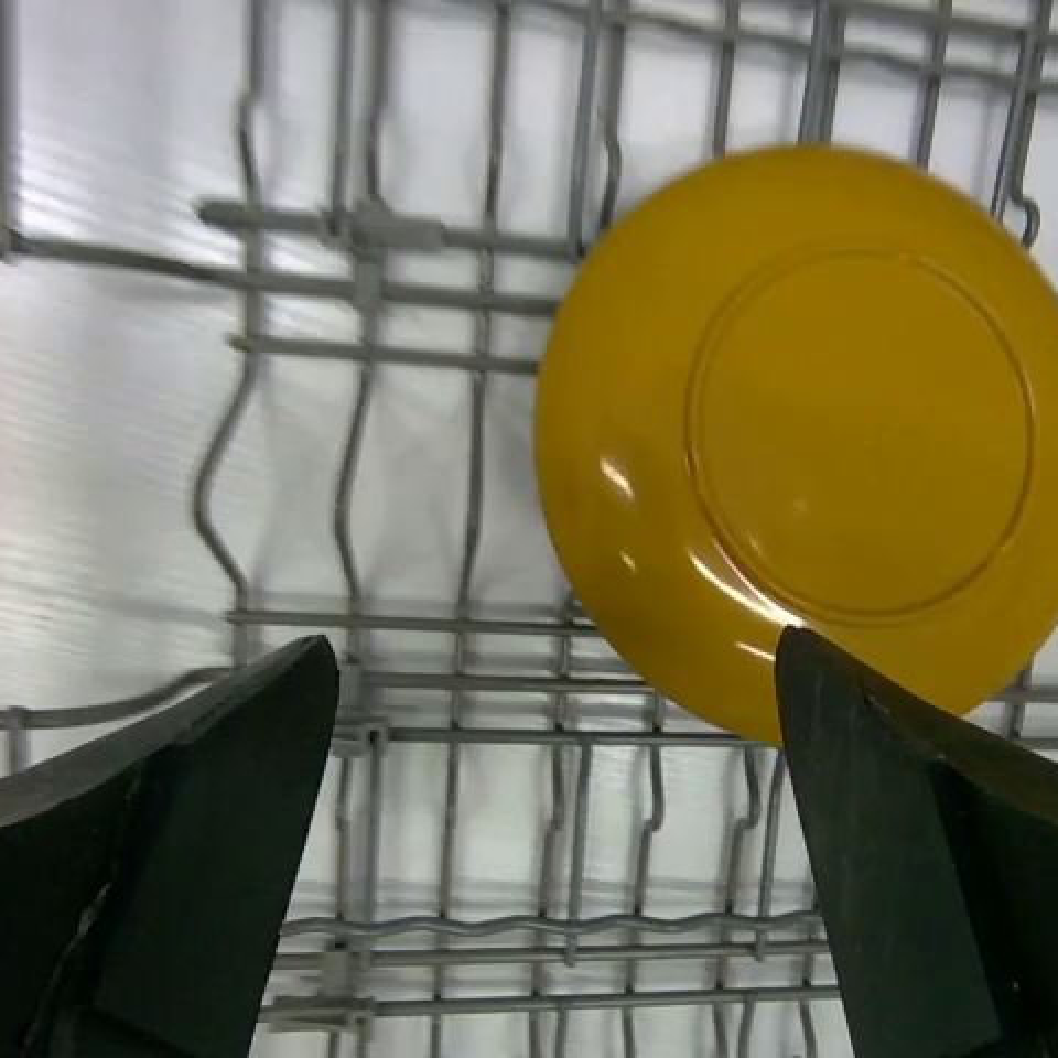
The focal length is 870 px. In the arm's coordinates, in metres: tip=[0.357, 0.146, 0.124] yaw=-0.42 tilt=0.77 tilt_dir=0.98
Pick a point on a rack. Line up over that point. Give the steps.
Rack: at (466, 682)
Spot straight below the gripper: (516, 567)
Offset right in the picture ≈ -0.014 m
Offset up in the picture ≈ -0.032 m
Picture right, in the arm's axes = (cos(yaw), sin(yaw)) = (cos(-0.42), sin(-0.42)) = (0.913, -0.408)
Picture up, in the arm's axes = (-sin(yaw), cos(yaw)) = (0.408, 0.913)
Move = offset right * picture right + offset up * picture up = -0.014 * (0.913, -0.408) + (-0.032) * (0.408, 0.913) = (-0.026, -0.024) m
Goal = tip + move = (0.357, 0.146) + (-0.026, -0.024) = (0.331, 0.122) m
Length of the move = sqrt((-0.026)^2 + (-0.024)^2) = 0.035 m
Lined up before the move (within 0.02 m)? 0.035 >= 0.02, so no
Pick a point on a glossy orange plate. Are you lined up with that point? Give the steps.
Glossy orange plate: at (818, 417)
Spot straight below the gripper: (516, 567)
Offset right in the picture ≈ 0.066 m
Offset up in the picture ≈ 0.038 m
Picture right, in the arm's axes = (cos(yaw), sin(yaw)) = (cos(-0.42), sin(-0.42)) = (0.913, -0.408)
Picture up, in the arm's axes = (-sin(yaw), cos(yaw)) = (0.408, 0.913)
Move = offset right * picture right + offset up * picture up = 0.066 * (0.913, -0.408) + 0.038 * (0.408, 0.913) = (0.076, 0.008) m
Goal = tip + move = (0.357, 0.146) + (0.076, 0.008) = (0.433, 0.154) m
Length of the move = sqrt(0.076^2 + 0.008^2) = 0.076 m
Lined up (within 0.02 m)? 0.076 >= 0.02, so no
